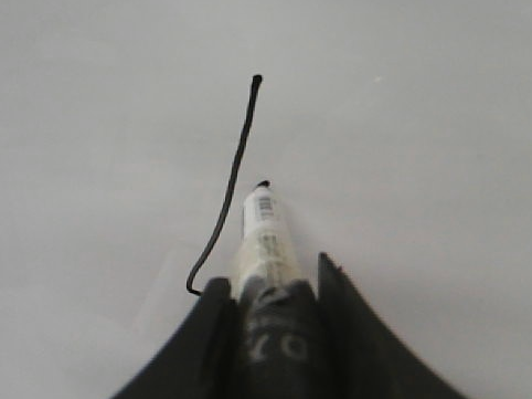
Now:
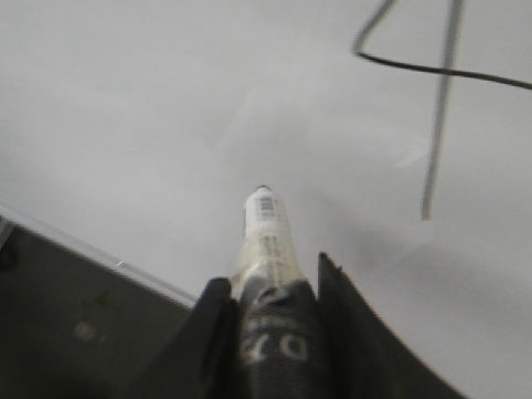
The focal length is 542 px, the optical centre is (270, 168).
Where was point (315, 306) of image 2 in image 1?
on the gripper
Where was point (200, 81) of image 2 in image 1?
[26, 331]
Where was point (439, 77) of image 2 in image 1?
hidden
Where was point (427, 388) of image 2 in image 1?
on the gripper
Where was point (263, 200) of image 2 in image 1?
moved
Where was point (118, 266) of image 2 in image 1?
out of view
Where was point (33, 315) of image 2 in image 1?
out of view
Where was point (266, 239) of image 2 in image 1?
moved
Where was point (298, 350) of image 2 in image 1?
on the gripper
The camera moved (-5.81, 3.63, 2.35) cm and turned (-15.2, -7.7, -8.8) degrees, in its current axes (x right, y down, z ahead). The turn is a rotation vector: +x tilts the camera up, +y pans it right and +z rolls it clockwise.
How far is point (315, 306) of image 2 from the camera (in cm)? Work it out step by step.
In image 1: it moves with the camera, so can't triangulate
Depth ≈ 9.8 cm
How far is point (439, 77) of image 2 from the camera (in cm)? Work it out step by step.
In image 1: hidden, so can't triangulate
Depth ≈ 23.6 cm
